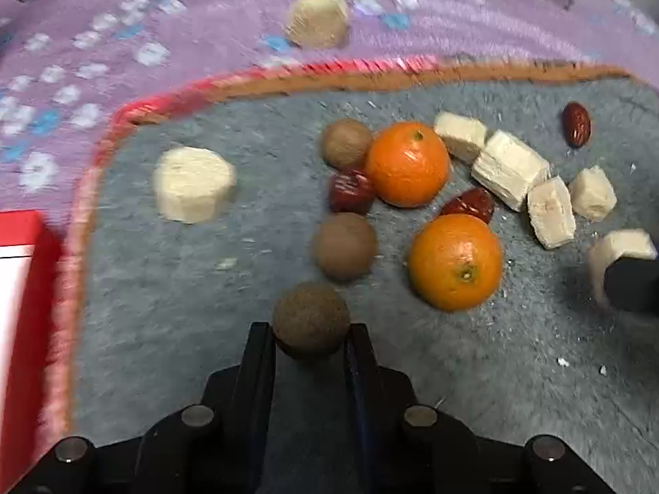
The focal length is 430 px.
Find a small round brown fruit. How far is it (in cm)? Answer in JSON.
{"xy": [345, 242], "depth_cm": 14.0}
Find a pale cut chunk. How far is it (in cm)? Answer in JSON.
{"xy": [193, 181], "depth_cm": 16.0}
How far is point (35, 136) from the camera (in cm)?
20.8
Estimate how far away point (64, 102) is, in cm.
22.4
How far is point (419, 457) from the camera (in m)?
0.070
